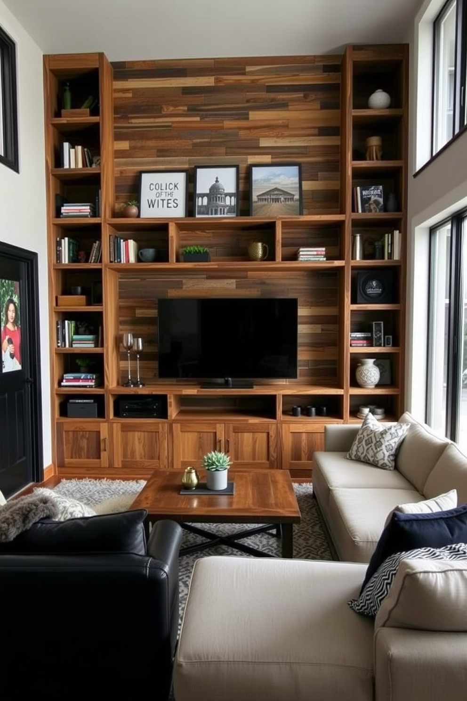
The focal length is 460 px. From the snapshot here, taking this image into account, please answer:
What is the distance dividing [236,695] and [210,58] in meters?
4.86

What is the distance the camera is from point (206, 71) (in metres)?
4.42

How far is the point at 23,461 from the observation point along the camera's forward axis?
3975mm

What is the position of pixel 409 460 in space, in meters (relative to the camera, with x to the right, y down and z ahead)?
(1.11, 0.69, 2.91)

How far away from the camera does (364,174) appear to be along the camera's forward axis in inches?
173

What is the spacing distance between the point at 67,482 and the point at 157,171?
3.06 m

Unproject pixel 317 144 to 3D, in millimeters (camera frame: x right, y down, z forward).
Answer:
(807, -1989, 4441)

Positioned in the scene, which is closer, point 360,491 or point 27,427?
point 360,491

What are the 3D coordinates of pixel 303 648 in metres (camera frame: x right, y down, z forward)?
(0.20, 0.86, 1.32)

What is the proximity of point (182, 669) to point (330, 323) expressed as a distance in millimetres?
3643

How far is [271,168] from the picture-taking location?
4422 mm

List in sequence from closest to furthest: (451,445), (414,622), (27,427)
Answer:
1. (414,622)
2. (451,445)
3. (27,427)

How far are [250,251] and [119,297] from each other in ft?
4.65

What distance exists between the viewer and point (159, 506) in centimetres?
250

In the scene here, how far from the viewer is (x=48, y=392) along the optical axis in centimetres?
429

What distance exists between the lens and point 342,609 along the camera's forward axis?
151cm

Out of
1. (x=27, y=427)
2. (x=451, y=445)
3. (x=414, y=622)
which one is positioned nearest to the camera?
(x=414, y=622)

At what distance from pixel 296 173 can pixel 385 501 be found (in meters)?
3.16

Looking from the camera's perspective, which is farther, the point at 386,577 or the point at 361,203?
the point at 361,203

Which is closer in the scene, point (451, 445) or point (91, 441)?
point (451, 445)

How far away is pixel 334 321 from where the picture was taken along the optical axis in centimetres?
456

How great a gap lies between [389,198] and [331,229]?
1.94 feet

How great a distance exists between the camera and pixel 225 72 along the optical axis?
4414 millimetres
